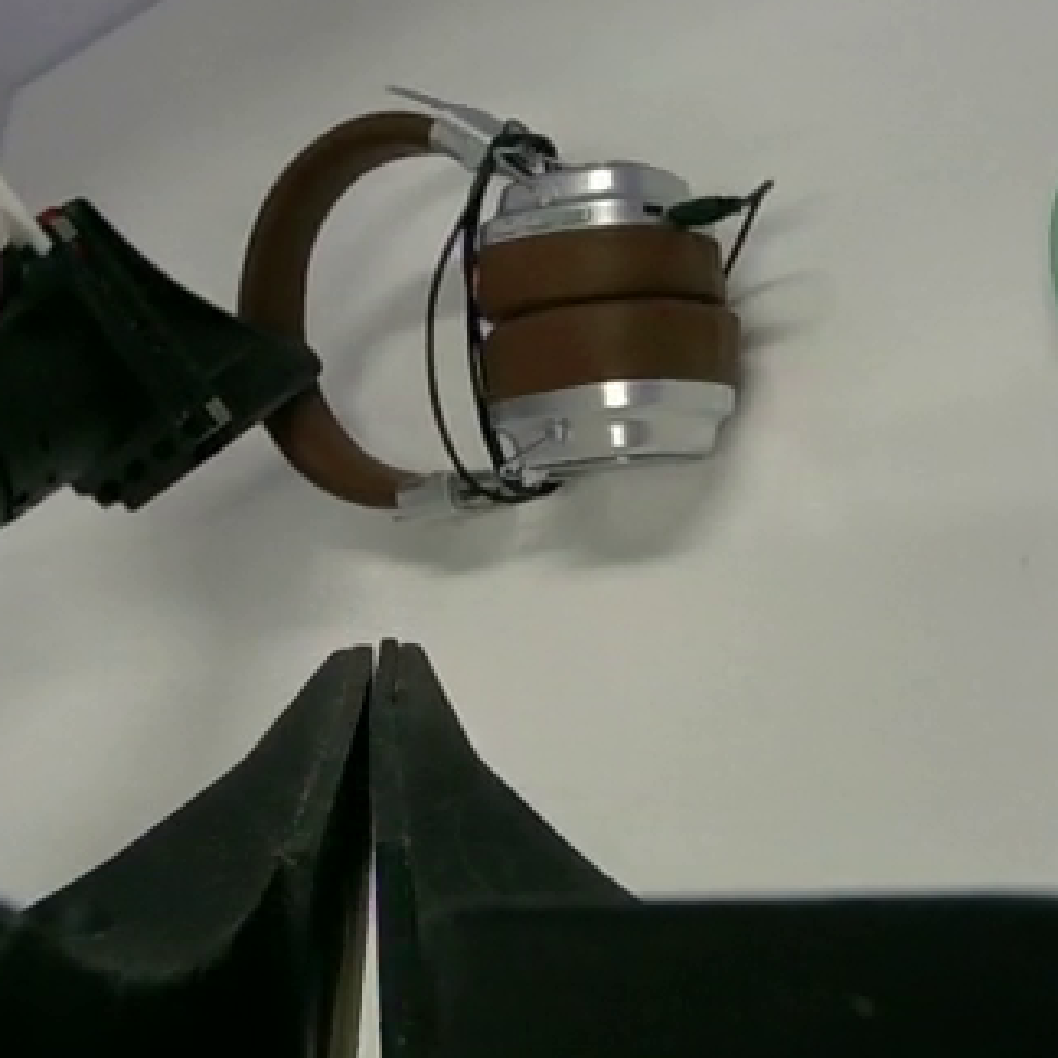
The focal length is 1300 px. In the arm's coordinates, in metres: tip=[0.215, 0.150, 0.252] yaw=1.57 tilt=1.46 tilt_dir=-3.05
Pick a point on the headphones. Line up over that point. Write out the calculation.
Headphones: pixel (599, 321)
Spot straight below the gripper: (1045, 986)
Error right in the image ~ -0.056 m
Error up in the image ~ 0.183 m
Image right, in the arm's axes = (cos(yaw), sin(yaw)) = (cos(1.57), sin(1.57)) = (0.001, 1.000)
Image up, in the arm's axes = (-sin(yaw), cos(yaw)) = (-1.000, 0.001)
Move = error right * image right + error up * image up = -0.056 * (0.001, 1.000) + 0.183 * (-1.000, 0.001) = (-0.183, -0.056) m
New position = tip + move = (0.215, 0.150) + (-0.183, -0.056) = (0.032, 0.094) m
Distance to move = sqrt((-0.183)**2 + (-0.056)**2) = 0.191 m
Lined up already (within 0.02 m)? 0.191 >= 0.02, so no
